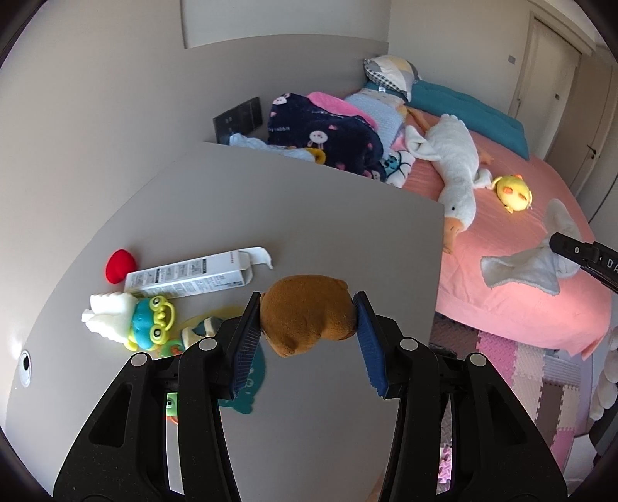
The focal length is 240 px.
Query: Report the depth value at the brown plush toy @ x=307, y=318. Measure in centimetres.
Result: 9.4 centimetres.
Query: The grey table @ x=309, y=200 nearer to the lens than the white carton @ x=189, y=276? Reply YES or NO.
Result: NO.
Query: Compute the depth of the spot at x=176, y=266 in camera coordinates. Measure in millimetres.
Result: 221 millimetres.
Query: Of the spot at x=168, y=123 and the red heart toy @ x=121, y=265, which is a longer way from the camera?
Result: The spot at x=168, y=123.
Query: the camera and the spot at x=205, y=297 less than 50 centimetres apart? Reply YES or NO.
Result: YES.
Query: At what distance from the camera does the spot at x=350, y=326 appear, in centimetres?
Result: 9.9 centimetres.
